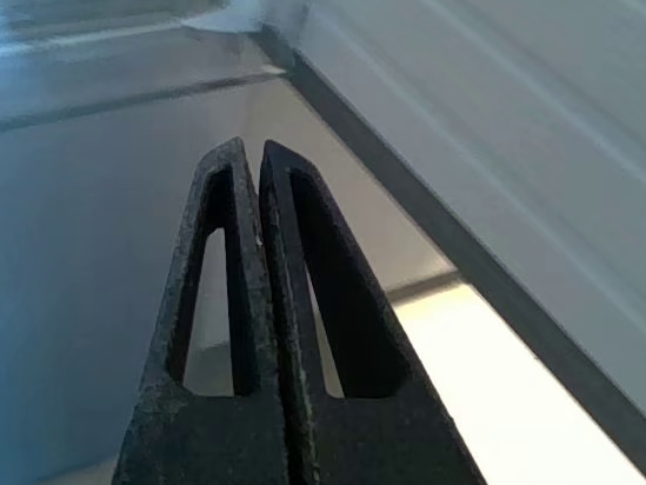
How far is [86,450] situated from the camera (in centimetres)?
110.8

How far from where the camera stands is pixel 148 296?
2.867 ft

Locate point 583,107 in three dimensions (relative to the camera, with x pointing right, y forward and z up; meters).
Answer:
(0.105, 0.337, 0.056)

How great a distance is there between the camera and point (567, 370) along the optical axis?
0.397 meters

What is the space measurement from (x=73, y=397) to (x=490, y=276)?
710 millimetres

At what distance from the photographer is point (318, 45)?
478 mm

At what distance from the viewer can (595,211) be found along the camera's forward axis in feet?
1.152

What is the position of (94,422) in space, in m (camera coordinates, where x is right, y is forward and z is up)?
(-0.320, 1.052, -0.250)

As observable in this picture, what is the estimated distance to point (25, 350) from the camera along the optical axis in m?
0.836

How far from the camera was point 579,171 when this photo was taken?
13.79 inches

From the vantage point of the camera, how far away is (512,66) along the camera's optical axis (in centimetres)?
35.9

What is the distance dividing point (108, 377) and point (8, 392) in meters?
0.130

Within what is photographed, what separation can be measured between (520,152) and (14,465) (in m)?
0.914

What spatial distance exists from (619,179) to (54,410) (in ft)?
2.714

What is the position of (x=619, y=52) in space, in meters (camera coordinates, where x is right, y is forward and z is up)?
(0.111, 0.314, 0.073)

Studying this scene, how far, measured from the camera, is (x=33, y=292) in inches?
29.92
